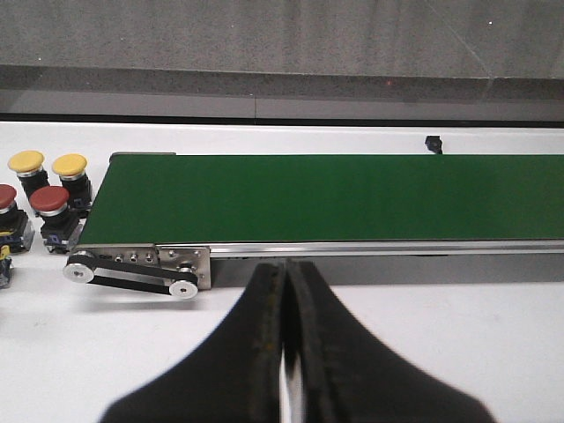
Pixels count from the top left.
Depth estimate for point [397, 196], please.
Its depth is about 49.5 centimeters.
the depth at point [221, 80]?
Around 66.9 centimeters.
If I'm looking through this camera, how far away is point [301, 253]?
About 44.3 centimeters from the camera.
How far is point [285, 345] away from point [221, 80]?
Just about 60.6 centimeters.
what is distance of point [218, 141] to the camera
Roughly 68.4 centimeters from the viewpoint.
